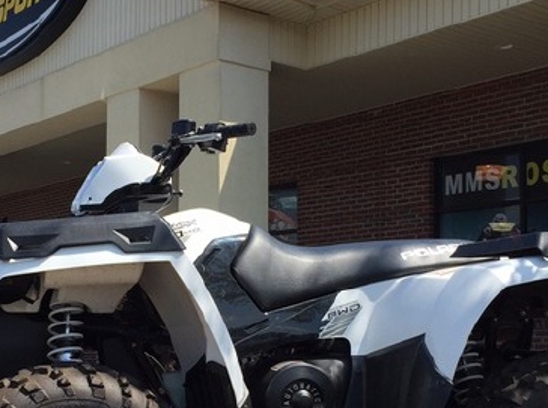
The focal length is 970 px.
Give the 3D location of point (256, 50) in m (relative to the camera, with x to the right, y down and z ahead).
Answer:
(-0.19, -1.60, 10.27)

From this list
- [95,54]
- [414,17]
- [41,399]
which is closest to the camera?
[41,399]

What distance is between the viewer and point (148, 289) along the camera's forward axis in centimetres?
319

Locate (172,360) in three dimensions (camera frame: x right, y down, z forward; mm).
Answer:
(-379, 585, 3563)

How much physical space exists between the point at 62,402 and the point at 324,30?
8420 millimetres

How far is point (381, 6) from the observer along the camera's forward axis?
403 inches

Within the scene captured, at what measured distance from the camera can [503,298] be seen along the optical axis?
3.74m

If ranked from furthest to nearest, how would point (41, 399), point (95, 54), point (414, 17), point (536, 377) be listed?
point (95, 54)
point (414, 17)
point (536, 377)
point (41, 399)

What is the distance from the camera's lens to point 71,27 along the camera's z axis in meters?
12.3

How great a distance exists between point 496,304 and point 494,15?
619 centimetres

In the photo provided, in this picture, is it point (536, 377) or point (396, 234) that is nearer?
point (536, 377)

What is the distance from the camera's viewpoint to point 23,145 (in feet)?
46.4

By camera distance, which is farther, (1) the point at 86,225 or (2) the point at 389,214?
(2) the point at 389,214

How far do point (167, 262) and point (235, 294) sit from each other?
1.60ft

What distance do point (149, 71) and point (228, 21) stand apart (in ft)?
4.19

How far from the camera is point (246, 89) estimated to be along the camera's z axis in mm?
10087

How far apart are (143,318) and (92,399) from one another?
719 mm

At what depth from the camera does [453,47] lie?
10.4 metres

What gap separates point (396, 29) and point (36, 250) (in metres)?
7.74

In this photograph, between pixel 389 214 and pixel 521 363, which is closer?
pixel 521 363

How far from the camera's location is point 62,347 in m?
3.13

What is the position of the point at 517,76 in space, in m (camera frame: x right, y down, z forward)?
(2.75, -1.44, 11.51)

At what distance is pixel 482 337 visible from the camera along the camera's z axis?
375cm
